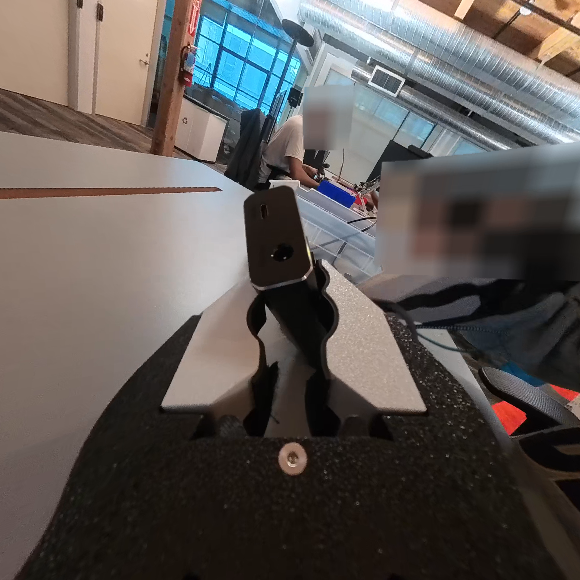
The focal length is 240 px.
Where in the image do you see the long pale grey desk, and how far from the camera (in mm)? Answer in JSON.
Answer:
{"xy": [110, 251], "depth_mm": 236}

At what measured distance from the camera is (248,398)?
72 millimetres

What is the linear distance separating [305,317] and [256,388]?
0.049 m

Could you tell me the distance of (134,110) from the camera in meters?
4.015

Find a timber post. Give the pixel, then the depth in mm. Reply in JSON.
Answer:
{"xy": [171, 78], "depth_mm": 2788}

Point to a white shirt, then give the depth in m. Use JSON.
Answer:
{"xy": [284, 147], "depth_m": 1.872}

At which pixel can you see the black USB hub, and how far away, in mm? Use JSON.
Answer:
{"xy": [275, 238], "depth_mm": 95}

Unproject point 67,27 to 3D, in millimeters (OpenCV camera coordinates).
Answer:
(-2581, -3043, 2823)

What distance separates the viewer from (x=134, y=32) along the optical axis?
341.4cm

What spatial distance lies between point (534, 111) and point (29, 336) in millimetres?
6172

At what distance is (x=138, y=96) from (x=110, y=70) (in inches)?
23.23

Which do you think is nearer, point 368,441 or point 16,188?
point 368,441

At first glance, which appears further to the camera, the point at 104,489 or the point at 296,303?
the point at 296,303

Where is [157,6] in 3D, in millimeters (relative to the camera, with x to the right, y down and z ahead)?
(-1915, -4090, 3510)

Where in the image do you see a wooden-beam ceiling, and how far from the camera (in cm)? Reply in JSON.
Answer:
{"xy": [517, 28], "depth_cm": 337.3}

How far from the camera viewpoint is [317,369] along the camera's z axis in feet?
0.706

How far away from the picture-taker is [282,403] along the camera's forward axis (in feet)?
0.606

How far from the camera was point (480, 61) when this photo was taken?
3326 millimetres

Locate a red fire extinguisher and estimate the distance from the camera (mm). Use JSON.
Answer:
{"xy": [187, 64], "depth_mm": 2738}

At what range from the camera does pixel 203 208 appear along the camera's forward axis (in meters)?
0.436

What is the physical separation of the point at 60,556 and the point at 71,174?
0.426 metres

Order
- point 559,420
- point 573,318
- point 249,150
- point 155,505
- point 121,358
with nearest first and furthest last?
1. point 155,505
2. point 121,358
3. point 573,318
4. point 559,420
5. point 249,150

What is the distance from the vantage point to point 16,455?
4.12 inches
